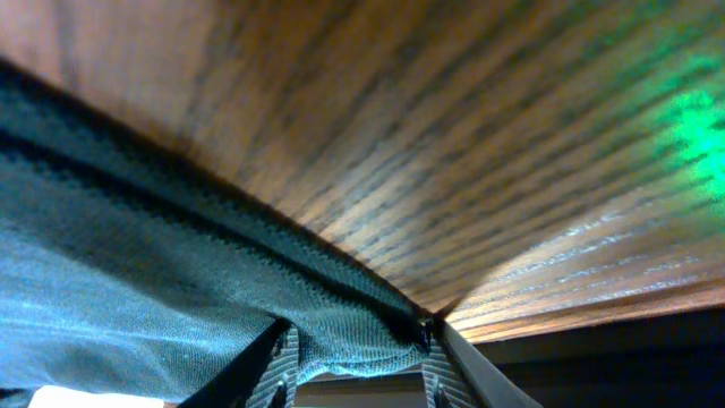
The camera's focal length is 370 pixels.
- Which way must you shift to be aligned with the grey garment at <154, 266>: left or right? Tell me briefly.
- To bring the tool in line with the grey garment at <154, 266>, nudge it left.
